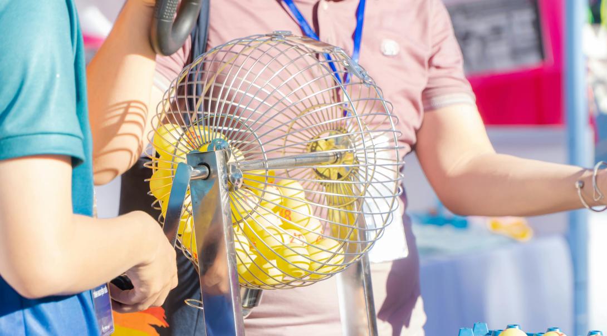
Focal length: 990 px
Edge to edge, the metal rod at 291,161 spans 11 mm.
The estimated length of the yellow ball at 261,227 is 40 mm.
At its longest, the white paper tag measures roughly 152 mm.
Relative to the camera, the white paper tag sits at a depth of 1239 mm.
